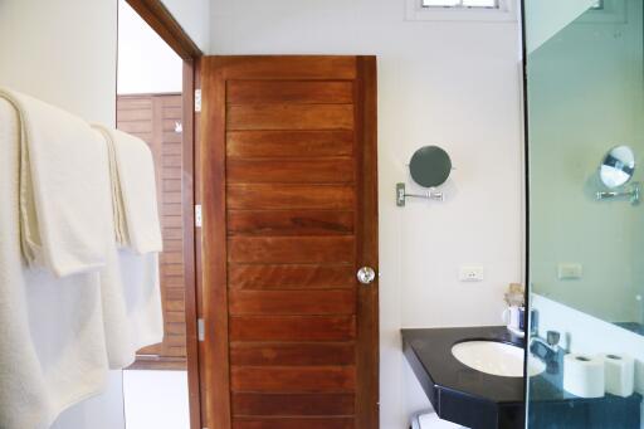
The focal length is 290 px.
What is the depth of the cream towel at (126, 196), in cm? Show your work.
Endpoints: (117, 129), (143, 254)
True size ≈ 33.8 cm
Size in the image = √((143 - 117)² + (254 - 129)²) = 128 px
Distance from the camera = focal length · true size / size in the image = 290 · 33.8 / 128 = 76.6 cm
